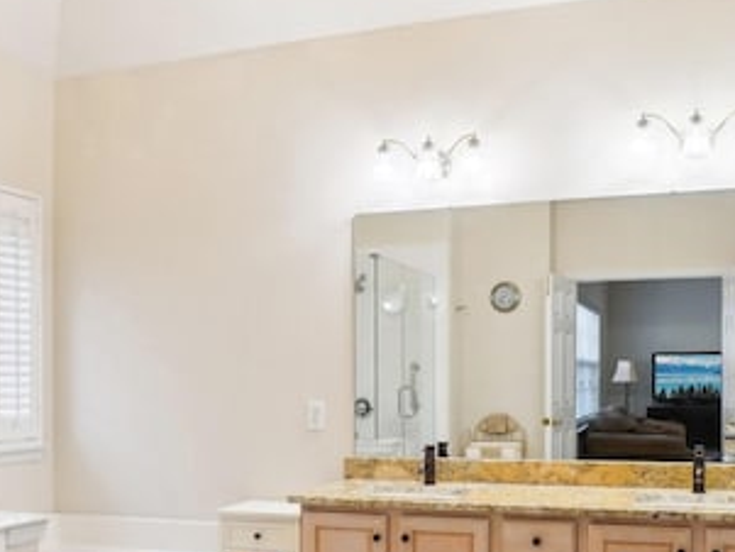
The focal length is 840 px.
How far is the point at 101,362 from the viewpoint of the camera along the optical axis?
4303 millimetres

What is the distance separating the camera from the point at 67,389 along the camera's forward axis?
4356mm

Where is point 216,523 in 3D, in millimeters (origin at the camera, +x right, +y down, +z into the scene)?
(-732, 1205, 3988)

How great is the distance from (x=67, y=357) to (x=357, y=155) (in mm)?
1836

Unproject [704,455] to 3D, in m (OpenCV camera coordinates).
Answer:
(1.37, 0.73, 3.27)

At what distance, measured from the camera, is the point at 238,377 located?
4.04 meters

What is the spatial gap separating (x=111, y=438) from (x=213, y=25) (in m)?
2.09

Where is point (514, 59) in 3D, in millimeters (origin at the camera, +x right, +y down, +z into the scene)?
(648, -935, 3759)

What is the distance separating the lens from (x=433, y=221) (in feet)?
12.5

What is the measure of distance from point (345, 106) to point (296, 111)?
25 cm

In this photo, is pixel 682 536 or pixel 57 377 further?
pixel 57 377

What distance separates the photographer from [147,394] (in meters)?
4.19

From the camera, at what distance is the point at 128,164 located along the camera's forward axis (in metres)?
4.39

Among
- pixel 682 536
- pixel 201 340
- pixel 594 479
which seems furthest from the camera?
pixel 201 340

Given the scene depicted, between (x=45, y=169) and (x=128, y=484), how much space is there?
65.6 inches

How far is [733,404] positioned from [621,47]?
5.12 feet

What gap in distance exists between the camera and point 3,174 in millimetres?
4195

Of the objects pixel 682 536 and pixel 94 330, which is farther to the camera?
pixel 94 330

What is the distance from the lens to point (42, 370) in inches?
170

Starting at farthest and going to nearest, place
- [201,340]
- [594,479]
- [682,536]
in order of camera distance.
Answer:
1. [201,340]
2. [594,479]
3. [682,536]

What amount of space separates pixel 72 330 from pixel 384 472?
1827mm

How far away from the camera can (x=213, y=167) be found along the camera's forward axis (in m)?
4.22

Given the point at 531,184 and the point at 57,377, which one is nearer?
the point at 531,184
